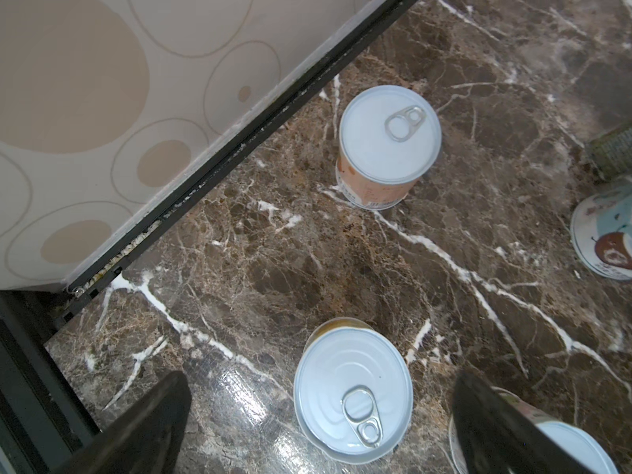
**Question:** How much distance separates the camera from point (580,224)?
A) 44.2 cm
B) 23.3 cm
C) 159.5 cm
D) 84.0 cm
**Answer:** B)

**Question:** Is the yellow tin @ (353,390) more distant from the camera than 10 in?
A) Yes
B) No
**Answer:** B)

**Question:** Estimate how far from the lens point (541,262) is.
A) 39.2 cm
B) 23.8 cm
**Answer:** B)

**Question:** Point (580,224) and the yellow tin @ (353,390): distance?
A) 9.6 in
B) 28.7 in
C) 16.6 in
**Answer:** A)

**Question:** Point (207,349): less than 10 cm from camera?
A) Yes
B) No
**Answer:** B)

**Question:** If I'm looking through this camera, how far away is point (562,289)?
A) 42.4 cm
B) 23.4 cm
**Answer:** B)

